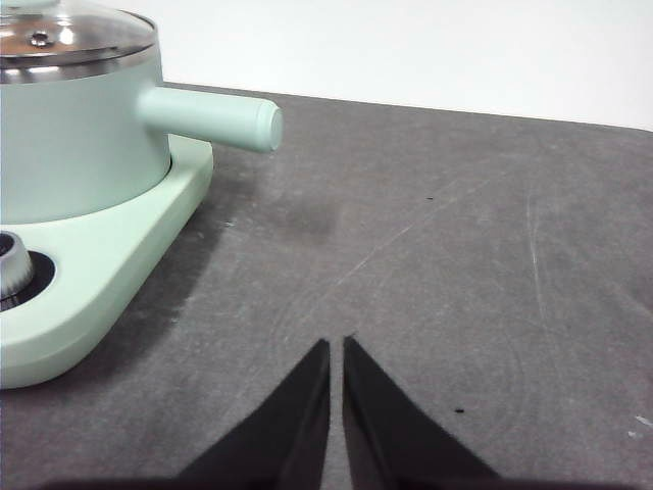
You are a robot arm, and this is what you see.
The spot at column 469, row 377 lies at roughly 26.9 cm from the camera.
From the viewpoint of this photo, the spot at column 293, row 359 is 27.0 cm away.
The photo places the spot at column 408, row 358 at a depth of 27.8 cm.
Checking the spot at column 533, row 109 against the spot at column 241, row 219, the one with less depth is the spot at column 241, row 219.
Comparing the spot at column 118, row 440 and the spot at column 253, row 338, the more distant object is the spot at column 253, row 338.
